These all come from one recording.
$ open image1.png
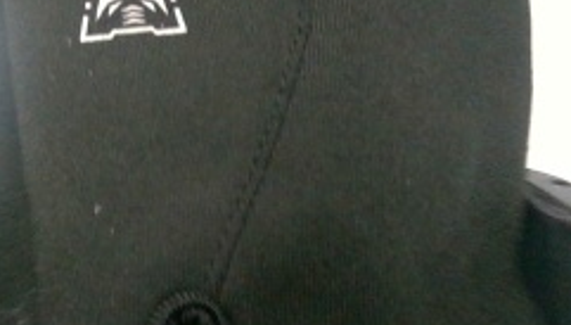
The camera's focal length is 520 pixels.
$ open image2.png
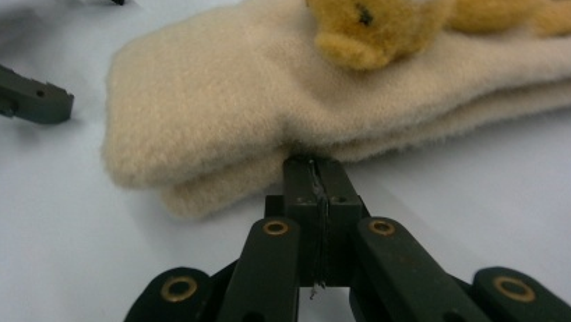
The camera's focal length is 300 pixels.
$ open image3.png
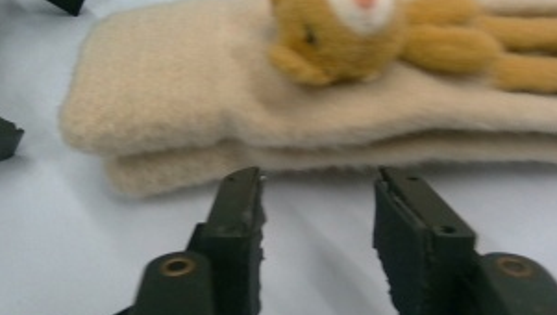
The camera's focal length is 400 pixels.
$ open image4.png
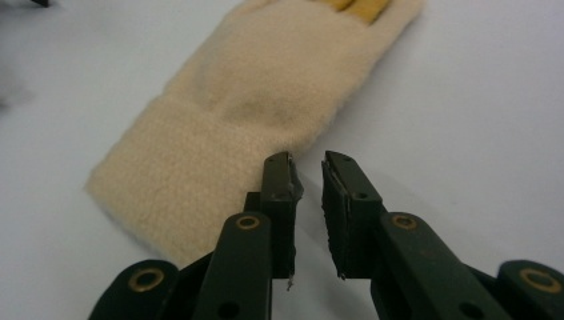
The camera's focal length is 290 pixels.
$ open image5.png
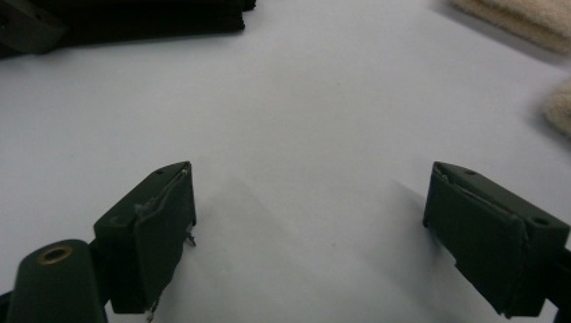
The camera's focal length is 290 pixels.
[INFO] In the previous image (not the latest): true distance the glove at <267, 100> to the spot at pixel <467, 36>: 0.121 m
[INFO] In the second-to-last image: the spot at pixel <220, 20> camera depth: 0.185 m
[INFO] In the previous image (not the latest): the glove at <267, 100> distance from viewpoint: 0.124 m
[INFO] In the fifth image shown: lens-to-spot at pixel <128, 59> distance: 0.142 m
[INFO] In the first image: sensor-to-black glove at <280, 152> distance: 0.081 m
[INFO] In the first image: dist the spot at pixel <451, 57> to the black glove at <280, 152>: 0.034 m
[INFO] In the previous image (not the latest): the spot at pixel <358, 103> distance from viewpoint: 0.141 m
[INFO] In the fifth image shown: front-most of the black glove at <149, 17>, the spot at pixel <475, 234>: The spot at pixel <475, 234>
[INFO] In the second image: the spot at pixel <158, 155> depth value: 0.095 m
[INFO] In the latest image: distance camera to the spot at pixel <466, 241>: 0.074 m
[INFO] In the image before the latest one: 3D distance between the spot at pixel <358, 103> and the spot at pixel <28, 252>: 0.164 m
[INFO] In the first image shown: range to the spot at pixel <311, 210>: 0.080 m
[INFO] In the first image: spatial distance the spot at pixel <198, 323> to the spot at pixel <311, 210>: 0.024 m
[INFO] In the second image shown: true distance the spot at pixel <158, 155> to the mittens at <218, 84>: 0.032 m
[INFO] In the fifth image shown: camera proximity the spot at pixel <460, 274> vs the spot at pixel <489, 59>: The spot at pixel <460, 274>
